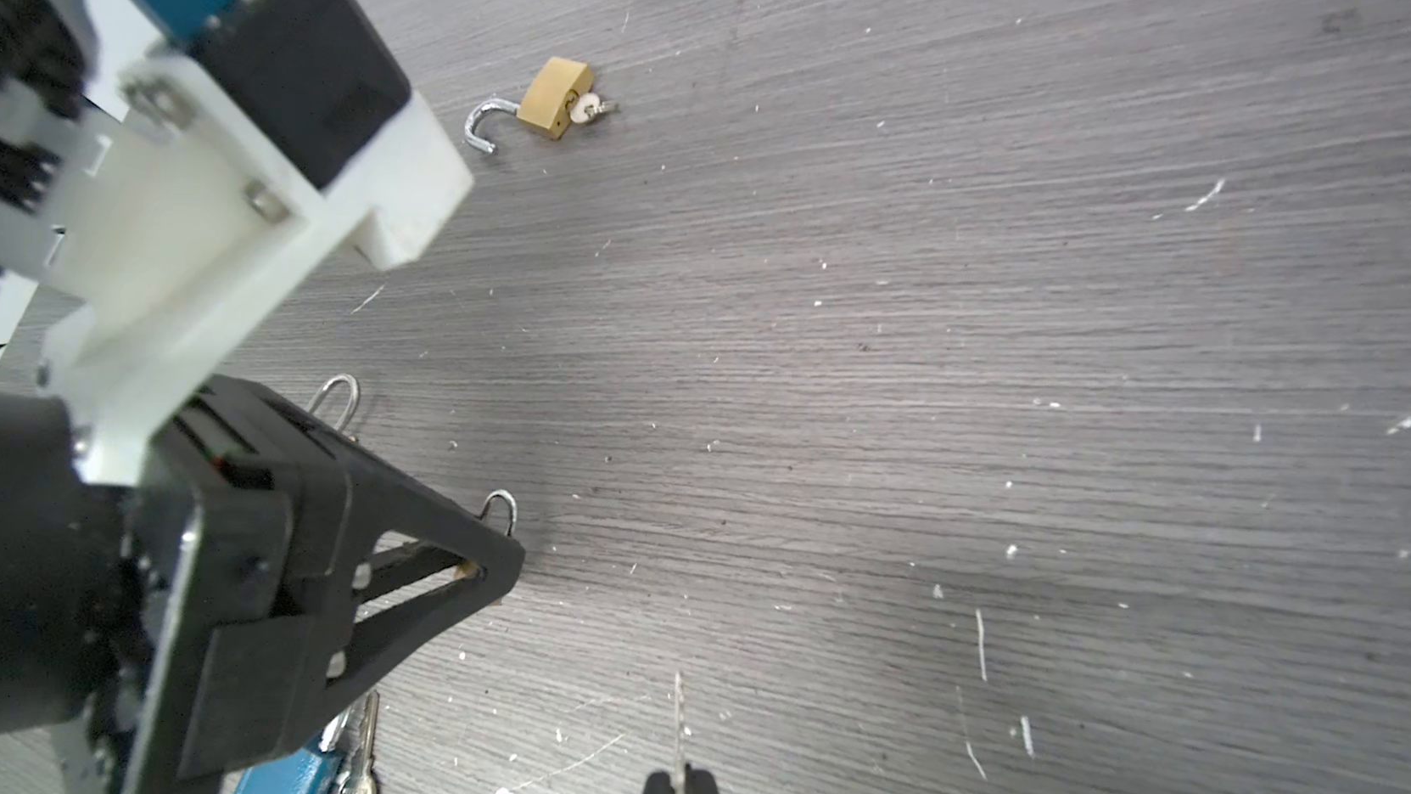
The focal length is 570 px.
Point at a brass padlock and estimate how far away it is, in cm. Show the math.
Position in the image: (566, 76)
Edge pixels: (536, 127), (576, 61)
Size in pixels = √((576 − 536)² + (127 − 61)²) = 77 px
Actual size ≈ 3.6 cm
Depth = focal length × actual size / size in pixels = 570 × 3.6 / 77 = 26.6 cm
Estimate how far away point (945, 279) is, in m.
0.185
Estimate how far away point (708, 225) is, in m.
0.229
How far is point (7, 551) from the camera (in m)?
0.088
